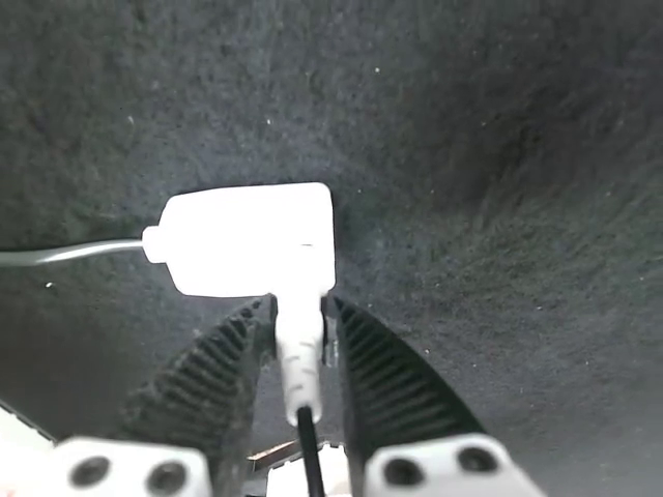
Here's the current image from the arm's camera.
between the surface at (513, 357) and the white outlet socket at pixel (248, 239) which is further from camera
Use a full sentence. Comparing the white outlet socket at pixel (248, 239) and the surface at (513, 357), the more distant object is the surface at (513, 357).
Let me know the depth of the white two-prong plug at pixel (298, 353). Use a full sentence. The white two-prong plug at pixel (298, 353) sits 12.0 cm from the camera.
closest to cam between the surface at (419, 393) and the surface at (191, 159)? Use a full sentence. Looking at the surface at (419, 393) and the surface at (191, 159), the camera sits closer to the surface at (419, 393).
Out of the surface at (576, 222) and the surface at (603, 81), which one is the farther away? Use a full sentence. Between the surface at (576, 222) and the surface at (603, 81), the more distant from the lens is the surface at (576, 222).
